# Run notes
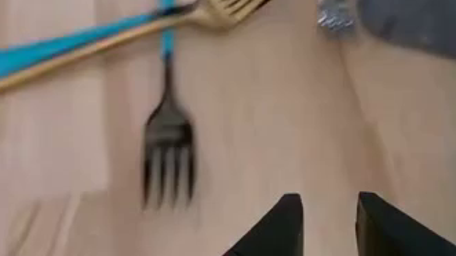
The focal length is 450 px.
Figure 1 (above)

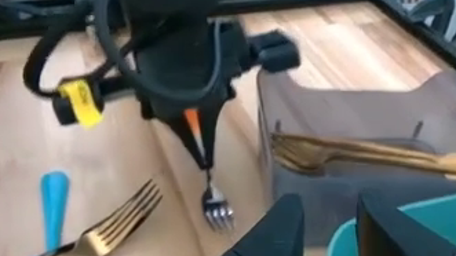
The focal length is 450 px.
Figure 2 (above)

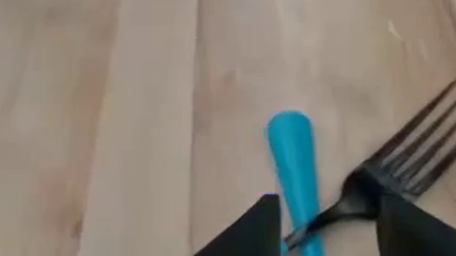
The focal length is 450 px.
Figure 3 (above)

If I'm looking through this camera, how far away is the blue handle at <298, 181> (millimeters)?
183 millimeters
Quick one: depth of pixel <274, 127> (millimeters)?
200 millimeters
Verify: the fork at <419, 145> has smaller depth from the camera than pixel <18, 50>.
Yes
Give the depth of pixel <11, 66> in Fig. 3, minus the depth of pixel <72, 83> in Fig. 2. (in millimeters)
-68 millimeters
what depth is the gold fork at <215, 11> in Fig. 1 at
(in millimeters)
263 millimeters
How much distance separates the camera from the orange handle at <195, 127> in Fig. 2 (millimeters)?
386 millimeters
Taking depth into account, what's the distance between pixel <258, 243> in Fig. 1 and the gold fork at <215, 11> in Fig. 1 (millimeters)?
206 millimeters
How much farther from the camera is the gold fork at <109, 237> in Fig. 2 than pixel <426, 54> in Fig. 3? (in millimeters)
128 millimeters
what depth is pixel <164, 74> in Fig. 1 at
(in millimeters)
250 millimeters
